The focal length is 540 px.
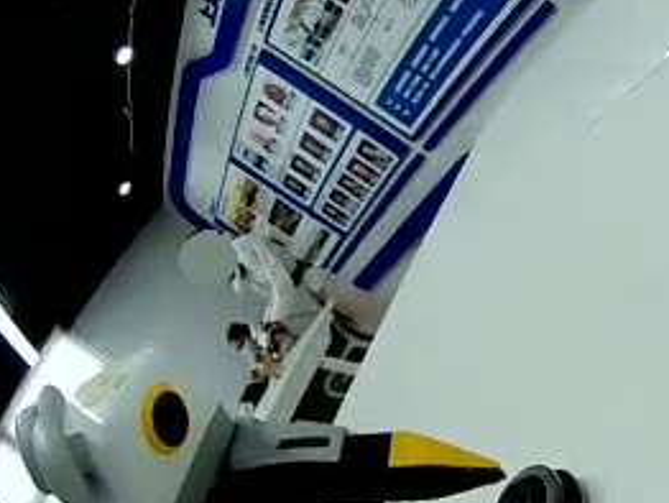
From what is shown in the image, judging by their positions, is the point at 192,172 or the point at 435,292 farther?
the point at 192,172

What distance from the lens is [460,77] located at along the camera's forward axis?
248.0cm

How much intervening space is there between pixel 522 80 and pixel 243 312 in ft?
12.193

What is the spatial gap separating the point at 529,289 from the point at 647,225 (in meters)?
0.119

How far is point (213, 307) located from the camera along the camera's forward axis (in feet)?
14.536

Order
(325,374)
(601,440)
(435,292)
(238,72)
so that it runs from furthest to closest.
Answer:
(238,72)
(325,374)
(435,292)
(601,440)

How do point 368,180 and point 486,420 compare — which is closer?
point 486,420

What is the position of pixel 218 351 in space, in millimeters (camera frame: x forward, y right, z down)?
(4278, -965, 776)

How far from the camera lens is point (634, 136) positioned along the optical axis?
1.123 feet

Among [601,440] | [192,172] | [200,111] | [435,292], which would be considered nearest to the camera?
[601,440]

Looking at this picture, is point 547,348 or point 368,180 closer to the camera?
point 547,348

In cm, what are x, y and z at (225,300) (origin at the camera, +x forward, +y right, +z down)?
(447.4, -92.1, 38.9)

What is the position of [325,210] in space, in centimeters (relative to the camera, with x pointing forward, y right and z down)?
(371.4, -6.6, -27.7)

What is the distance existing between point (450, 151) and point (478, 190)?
2.187m

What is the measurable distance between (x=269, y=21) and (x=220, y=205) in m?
1.843

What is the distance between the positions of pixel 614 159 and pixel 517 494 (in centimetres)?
26.9

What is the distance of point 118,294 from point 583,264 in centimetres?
452.7

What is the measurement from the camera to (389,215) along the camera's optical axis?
346.4 centimetres

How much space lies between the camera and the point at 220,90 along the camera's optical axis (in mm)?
3348

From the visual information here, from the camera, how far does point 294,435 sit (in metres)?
0.239

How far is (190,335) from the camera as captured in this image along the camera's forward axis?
4301 mm

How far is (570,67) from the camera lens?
0.674m

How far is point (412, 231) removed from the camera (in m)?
3.479
